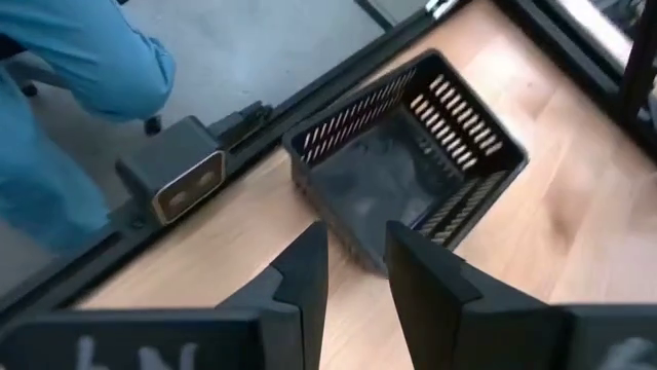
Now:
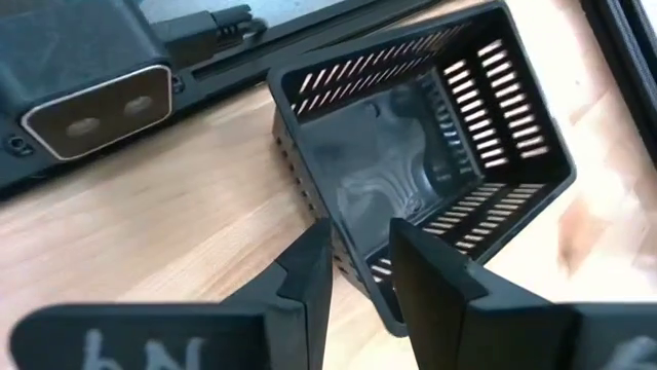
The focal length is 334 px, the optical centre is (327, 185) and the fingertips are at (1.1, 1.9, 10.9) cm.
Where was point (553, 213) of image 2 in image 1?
[535, 193]
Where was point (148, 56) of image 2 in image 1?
[212, 147]
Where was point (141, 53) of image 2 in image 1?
[207, 147]
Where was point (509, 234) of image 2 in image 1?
[481, 211]
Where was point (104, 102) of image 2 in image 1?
[188, 180]
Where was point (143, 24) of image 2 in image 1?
[204, 128]
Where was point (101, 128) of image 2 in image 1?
[187, 197]
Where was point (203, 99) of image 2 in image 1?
[241, 166]
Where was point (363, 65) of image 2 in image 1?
[344, 117]
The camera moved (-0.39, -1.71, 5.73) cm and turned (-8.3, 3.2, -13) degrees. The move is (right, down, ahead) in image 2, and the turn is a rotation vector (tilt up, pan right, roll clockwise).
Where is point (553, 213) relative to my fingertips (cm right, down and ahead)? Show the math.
Same point in image 1: (535, 193)
Lens distortion: small
Without the rotation = (535, 193) rotated by (8.3, -3.2, 13) degrees = (508, 188)
Disparity in x = 508 - 553 = -45 px
Pixels from centre = 508 - 327 = 181 px
Depth = (focal length * move right - pixels from centre * move ahead) / disparity = (334 * (-0.39) - 181 * 5.73) / (-45) = (-130.26 - 1037.13) / (-45) = -1167.39 / (-45) = 25.9 cm
Right of the camera: about 17.8 cm
Down from the camera: about 2.2 cm
From the fingertips = (right, down, depth) - fingertips = (17.8, 2.2, 25.9) - (1.1, 1.9, 10.9) = (16.7, 0.3, 15.0) cm
Would closing now pinch that exact spot? no
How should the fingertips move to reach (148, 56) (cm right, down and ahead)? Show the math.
Same point in image 1: (212, 147)
Lens distortion: small
Without the rotation = (212, 147) rotated by (8.3, -3.2, 13) degrees = (204, 67)
Disparity in x = 204 - 148 = 56 px
Pixels from centre = 204 - 327 = -123 px
Depth = (focal length * move right - pixels from centre * move ahead) / disparity = (334 * (-0.39) - (-123) * 5.73) / 56 = (-130.26 - (-704.79)) / 56 = 574.53 / 56 = 10.3 cm
Right of the camera = (x - centre x) * depth / focal length = (148 - 327) * 10.3 / 334 = -5.5 cm
Down from the camera = (y - centre y) * depth / focal length = (56 - 185) * 10.3 / 334 = -4.0 cm
From the fingertips = (right, down, depth) - fingertips = (-5.5, -4.0, 10.3) - (1.1, 1.9, 10.9) = (-6.6, -5.9, -0.6) cm
Would closing now pinch that exact spot? no
